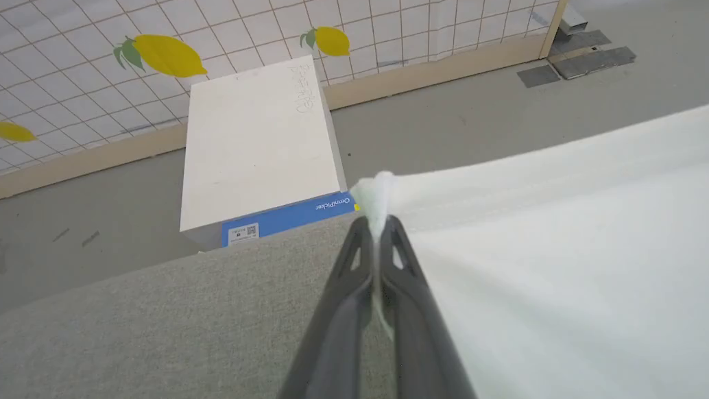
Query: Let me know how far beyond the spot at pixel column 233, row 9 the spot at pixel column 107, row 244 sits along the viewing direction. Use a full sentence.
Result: Seen from the camera, the spot at pixel column 107, row 244 lies further off than the spot at pixel column 233, row 9 by about 12.3 cm.
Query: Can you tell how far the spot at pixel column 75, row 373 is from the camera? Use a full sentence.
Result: The spot at pixel column 75, row 373 appears at a camera distance of 16.2 cm.
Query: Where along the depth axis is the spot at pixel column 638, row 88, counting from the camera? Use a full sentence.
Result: As far as I can tell, the spot at pixel column 638, row 88 is 59.7 cm from the camera.
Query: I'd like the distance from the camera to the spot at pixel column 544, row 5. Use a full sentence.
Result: The z-distance from the camera to the spot at pixel column 544, row 5 is 56.8 cm.
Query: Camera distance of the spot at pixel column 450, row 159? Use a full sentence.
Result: The range from the camera to the spot at pixel column 450, row 159 is 58.4 cm.
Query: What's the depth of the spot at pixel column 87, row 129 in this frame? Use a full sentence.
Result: In this image, the depth of the spot at pixel column 87, row 129 is roughly 60.8 cm.
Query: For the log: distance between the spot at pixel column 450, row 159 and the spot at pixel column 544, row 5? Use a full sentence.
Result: The segment joining the spot at pixel column 450, row 159 and the spot at pixel column 544, row 5 has a length of 31.2 cm.
